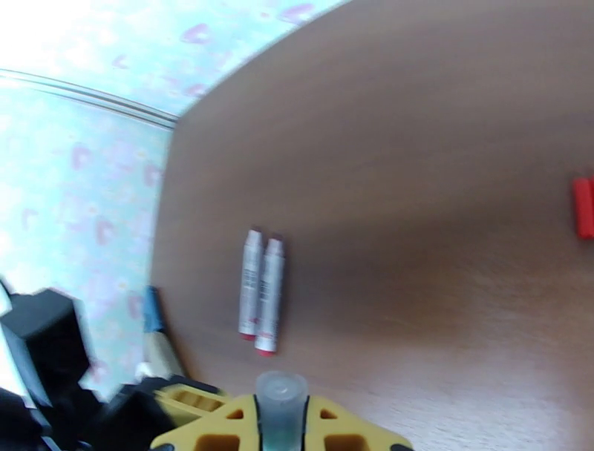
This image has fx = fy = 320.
how far away is point column 96, row 124 from the camera in this shot
1: 598.9cm
2: 59.0cm
3: 127.8cm
4: 276.6cm

2

Checking: how far is point column 99, row 24 from my camera right now?
1: 13.6cm
2: 22.2cm
3: 36.0cm

3

Who is nearer to the camera, point column 531, row 181 or point column 307, row 296?
1: point column 531, row 181
2: point column 307, row 296

1

Tell me the distance between the camera and point column 82, row 280.
1: 17.5cm
2: 31.7cm
3: 103.5cm
4: 57.3cm

4

